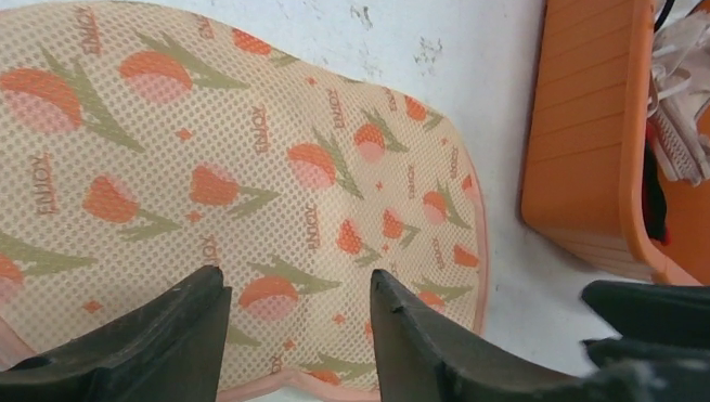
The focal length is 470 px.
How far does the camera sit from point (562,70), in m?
0.437 m
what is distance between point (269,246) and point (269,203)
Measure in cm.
2.2 cm
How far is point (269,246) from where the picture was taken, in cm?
23.0 cm
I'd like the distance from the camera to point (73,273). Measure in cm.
19.0 cm
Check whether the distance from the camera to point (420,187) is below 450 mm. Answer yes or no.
yes
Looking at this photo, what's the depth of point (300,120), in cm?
24.9 cm
